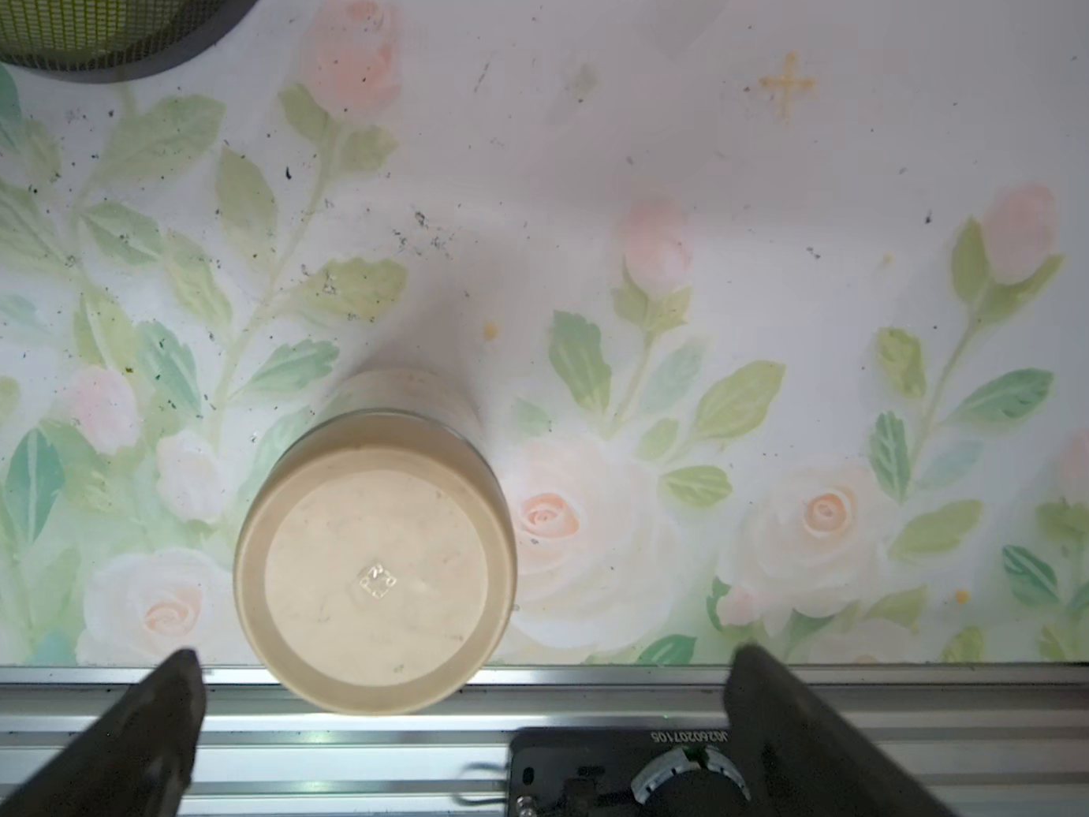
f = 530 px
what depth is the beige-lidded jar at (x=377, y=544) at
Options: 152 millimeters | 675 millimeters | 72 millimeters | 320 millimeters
152 millimeters
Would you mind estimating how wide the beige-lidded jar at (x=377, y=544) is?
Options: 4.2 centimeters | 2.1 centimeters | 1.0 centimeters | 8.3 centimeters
8.3 centimeters
